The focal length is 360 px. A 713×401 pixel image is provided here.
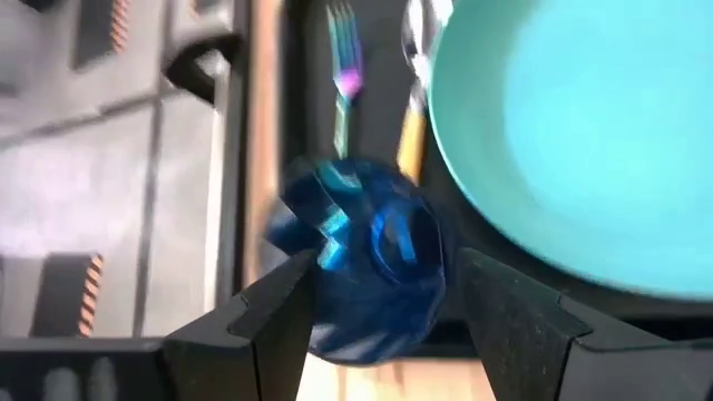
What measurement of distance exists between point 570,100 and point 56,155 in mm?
2796

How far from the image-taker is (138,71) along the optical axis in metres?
1.943

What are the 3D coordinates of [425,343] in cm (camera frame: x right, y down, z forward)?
(4.3, 9.1, 23.3)

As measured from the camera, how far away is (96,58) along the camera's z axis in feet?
7.079

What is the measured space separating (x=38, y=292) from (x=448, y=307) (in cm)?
267.7

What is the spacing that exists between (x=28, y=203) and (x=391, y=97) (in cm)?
287.4

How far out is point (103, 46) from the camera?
7.030ft

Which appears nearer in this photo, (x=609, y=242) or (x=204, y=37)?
(x=609, y=242)

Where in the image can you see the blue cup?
[362,262]

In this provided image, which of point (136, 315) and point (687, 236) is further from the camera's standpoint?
point (136, 315)

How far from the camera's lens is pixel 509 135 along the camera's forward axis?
0.235 meters

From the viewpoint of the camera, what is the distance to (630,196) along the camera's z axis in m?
0.202

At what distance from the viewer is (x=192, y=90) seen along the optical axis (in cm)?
39.1

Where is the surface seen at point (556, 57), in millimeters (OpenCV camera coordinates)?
(127, -94, 230)

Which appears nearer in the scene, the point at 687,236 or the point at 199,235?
the point at 687,236

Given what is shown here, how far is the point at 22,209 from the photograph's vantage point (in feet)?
7.395

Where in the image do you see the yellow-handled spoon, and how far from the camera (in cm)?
(412, 124), 26.4 cm

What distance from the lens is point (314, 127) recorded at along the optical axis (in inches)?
12.06
